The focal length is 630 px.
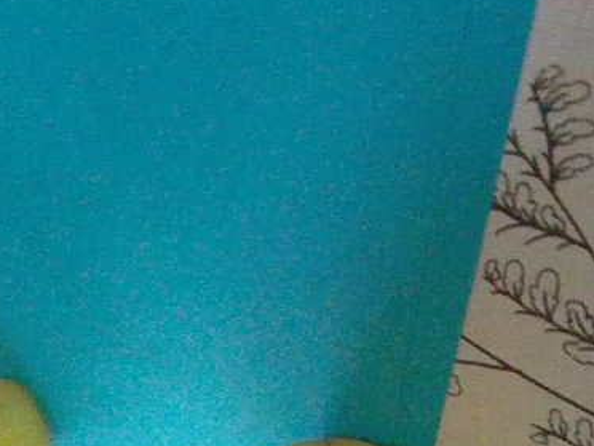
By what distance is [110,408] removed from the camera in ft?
0.333

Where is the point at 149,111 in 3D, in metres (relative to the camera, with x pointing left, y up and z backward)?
(0.019, 0.014, -0.081)

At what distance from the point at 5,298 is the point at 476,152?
0.257 feet

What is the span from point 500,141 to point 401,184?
1.2 centimetres

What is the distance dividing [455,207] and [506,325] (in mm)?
15

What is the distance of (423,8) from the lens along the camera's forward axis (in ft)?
0.203

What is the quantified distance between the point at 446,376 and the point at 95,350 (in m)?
0.055

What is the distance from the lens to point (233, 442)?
94 millimetres

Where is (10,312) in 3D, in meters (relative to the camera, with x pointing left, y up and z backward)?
(0.047, -0.015, -0.103)

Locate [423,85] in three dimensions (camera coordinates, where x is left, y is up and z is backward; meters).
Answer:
(-0.013, 0.014, -0.065)

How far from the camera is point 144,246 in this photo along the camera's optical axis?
8.9 centimetres

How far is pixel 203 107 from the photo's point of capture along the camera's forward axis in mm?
78

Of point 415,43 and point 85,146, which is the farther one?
point 85,146

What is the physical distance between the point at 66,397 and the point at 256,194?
53mm

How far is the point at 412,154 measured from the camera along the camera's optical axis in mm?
68

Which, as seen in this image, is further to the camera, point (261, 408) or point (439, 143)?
point (261, 408)

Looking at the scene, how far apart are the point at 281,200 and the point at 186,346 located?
2.9 cm

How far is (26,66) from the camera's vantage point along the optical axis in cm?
8.7

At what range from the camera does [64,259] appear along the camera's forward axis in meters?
0.095

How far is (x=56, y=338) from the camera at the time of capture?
10.1 cm

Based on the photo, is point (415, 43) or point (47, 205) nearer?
point (415, 43)
